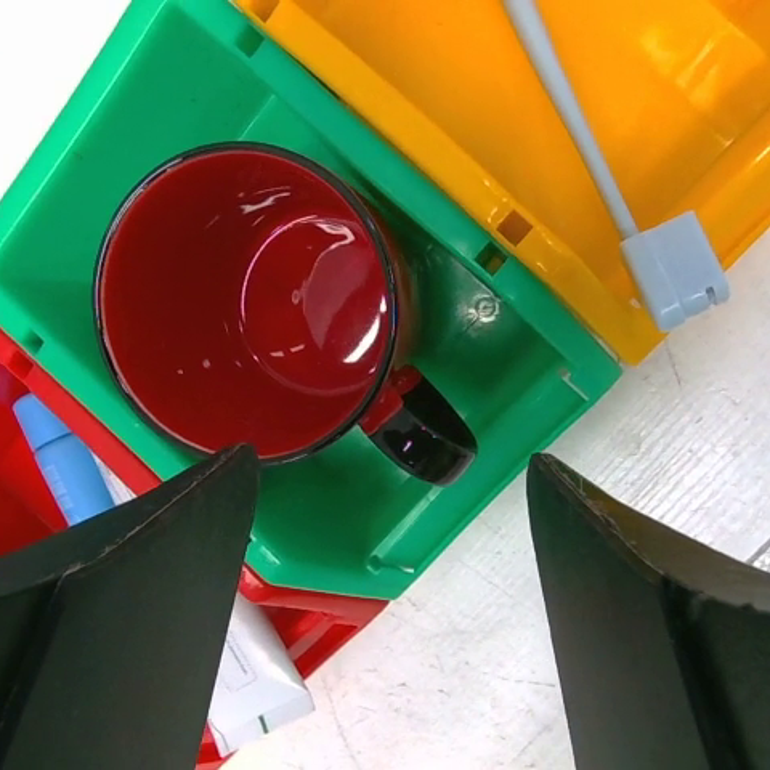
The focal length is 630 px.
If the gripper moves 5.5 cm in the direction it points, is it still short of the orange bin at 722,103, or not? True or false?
true
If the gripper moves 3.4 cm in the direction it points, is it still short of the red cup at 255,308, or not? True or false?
true
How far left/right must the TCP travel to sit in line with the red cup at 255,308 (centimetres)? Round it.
left by 5 cm
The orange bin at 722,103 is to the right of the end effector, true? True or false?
true
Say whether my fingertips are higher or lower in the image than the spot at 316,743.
higher
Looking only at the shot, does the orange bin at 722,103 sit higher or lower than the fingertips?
higher
